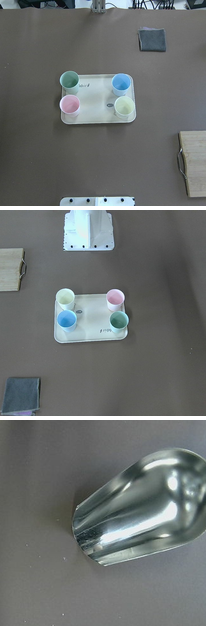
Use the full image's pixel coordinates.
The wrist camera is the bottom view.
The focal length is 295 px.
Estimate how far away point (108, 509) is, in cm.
30.4
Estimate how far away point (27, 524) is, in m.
0.320
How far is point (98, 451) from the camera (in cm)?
32.2
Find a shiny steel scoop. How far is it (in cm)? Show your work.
Pixel: (147, 507)
Opposite edges: (151, 453), (193, 538)
Size in the image = √((193 − 151)² + (538 − 453)²) = 95 px
Physical size ≈ 9.7 cm
Depth = focal length × physical size ÷ size in the image = 295 × 9.7 ÷ 95 = 30.1 cm
